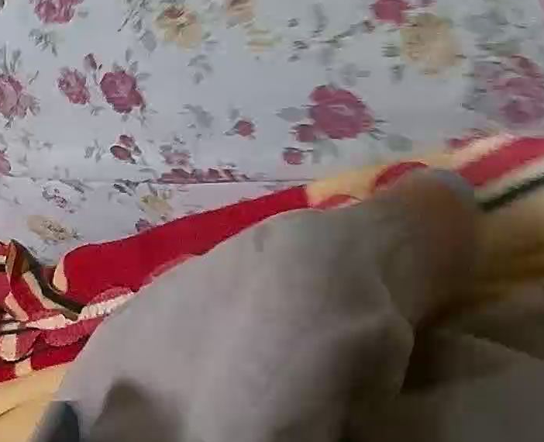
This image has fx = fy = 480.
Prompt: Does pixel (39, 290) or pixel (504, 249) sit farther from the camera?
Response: Pixel (39, 290).

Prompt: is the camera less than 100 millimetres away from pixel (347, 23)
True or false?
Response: False.

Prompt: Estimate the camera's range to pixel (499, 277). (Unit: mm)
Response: Around 158 millimetres.

